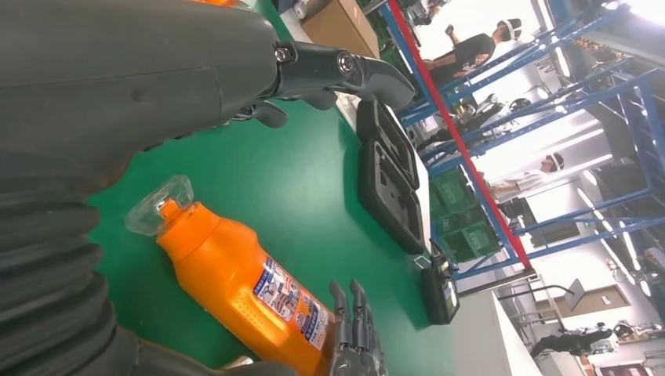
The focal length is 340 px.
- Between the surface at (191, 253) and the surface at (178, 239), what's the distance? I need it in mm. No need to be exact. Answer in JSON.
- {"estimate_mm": 18}
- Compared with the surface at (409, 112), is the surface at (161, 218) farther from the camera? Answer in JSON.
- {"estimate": false}
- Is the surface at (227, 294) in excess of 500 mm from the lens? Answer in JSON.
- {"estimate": false}
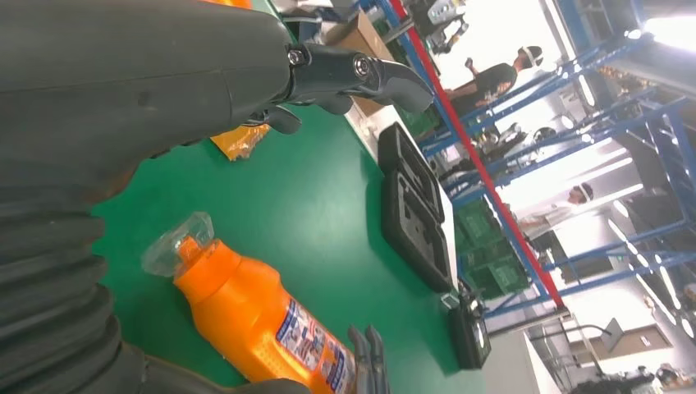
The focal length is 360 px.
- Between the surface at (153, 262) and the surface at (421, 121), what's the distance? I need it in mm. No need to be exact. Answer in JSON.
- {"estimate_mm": 2794}
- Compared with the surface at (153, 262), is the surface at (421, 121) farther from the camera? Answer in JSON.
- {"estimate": true}
